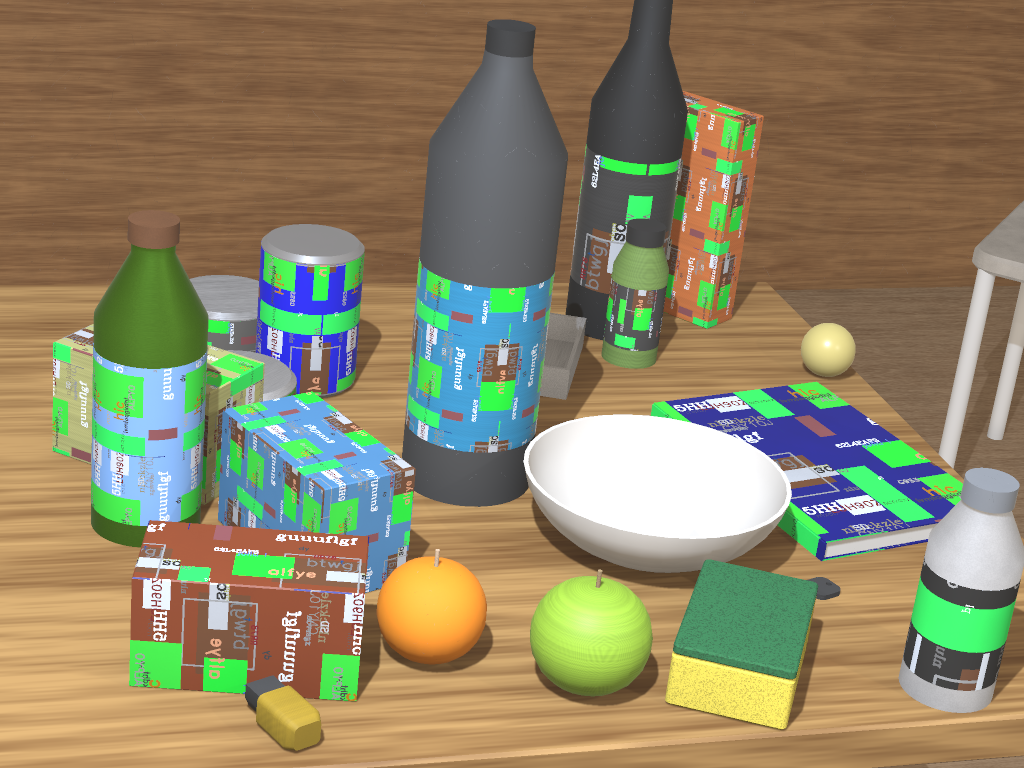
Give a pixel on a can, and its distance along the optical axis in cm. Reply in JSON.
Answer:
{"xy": [311, 304], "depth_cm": 136.8}

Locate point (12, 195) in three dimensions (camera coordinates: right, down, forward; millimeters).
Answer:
(-896, -338, 3481)

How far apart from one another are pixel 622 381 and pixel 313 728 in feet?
1.797

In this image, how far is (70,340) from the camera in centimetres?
126.0

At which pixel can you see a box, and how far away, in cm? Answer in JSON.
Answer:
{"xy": [247, 609], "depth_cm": 103.0}

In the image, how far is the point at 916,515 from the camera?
1.299 m

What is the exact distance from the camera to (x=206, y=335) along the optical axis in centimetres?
116.0

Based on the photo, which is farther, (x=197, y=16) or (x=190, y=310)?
(x=197, y=16)

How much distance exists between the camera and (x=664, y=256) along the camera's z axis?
1493 mm

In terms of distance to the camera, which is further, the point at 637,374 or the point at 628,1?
the point at 628,1

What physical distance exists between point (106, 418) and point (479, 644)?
0.260 meters

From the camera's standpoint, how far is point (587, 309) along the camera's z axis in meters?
1.556

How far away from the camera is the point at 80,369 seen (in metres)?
1.252

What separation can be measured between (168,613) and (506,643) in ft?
0.676

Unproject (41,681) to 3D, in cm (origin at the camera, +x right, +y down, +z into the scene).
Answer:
(-25.3, 16.0, 104.4)

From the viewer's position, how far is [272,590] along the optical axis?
3.364ft

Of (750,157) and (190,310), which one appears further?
(750,157)

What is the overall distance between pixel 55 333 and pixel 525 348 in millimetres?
416

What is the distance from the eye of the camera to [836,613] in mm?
1197
